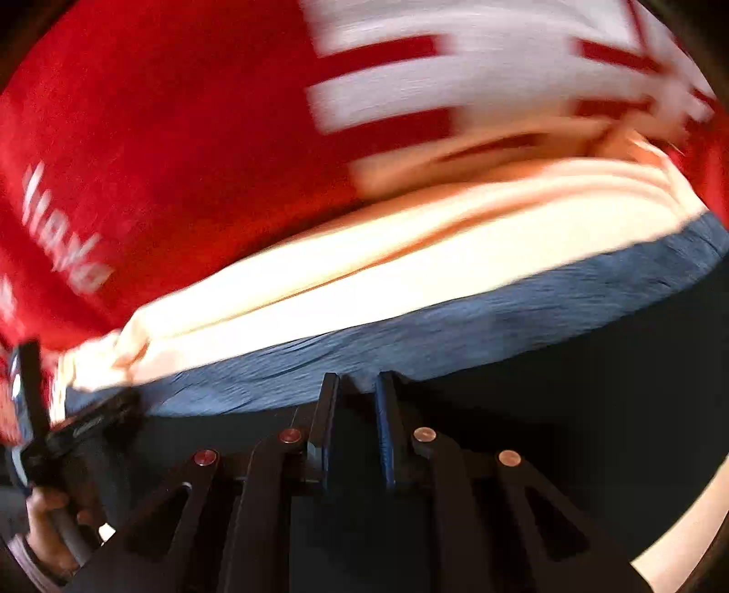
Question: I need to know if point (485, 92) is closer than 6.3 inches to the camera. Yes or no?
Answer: yes

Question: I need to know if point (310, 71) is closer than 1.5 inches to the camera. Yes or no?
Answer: no

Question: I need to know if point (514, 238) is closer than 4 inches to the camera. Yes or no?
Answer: no

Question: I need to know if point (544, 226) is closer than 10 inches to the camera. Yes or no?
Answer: yes

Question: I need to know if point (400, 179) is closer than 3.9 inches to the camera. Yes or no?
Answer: no

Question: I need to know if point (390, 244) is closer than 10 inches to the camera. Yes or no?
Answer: yes

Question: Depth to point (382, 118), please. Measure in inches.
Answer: 4.3 inches

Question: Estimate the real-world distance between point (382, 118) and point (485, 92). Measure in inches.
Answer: 2.1 inches

